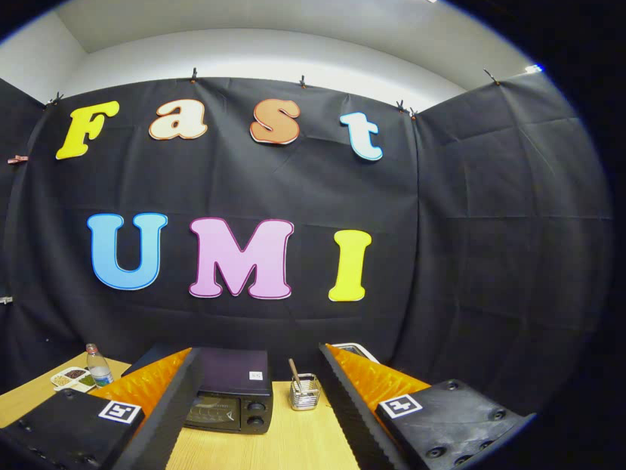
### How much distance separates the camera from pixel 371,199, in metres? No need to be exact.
Roughly 0.97 m.

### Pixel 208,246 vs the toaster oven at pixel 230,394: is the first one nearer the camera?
Nope

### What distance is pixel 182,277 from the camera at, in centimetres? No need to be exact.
Roughly 74 cm.

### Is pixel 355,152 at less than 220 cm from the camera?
Yep

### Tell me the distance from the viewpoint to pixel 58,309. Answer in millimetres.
Estimated at 534 mm.

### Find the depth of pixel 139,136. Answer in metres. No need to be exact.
I'd say 0.71 m.

